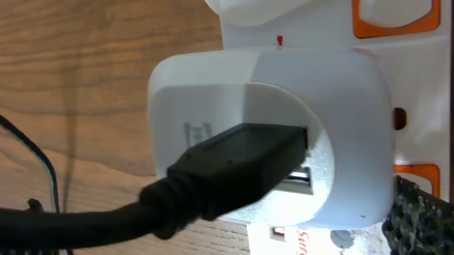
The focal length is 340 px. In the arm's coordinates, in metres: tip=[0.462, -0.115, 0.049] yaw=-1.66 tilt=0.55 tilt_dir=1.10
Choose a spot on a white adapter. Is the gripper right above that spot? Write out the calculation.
White adapter: pixel (317, 91)
Where the gripper would land: (275, 156)
Gap right in the picture: about 0.027 m
Gap up in the picture: about 0.042 m
Picture right, in the arm's axes = (cos(yaw), sin(yaw)) = (cos(-1.66), sin(-1.66)) = (-0.089, -0.996)
Picture up, in the arm's axes = (-sin(yaw), cos(yaw)) = (0.996, -0.089)
Move = gap right * picture right + gap up * picture up = 0.027 * (-0.089, -0.996) + 0.042 * (0.996, -0.089) = (0.039, -0.031) m
Target = tip + move = (0.462, -0.115) + (0.039, -0.031) = (0.501, -0.146) m
Length of the move = sqrt(0.039^2 + (-0.031)^2) = 0.050 m
Lined up (within 0.02 m)? 0.050 >= 0.02, so no
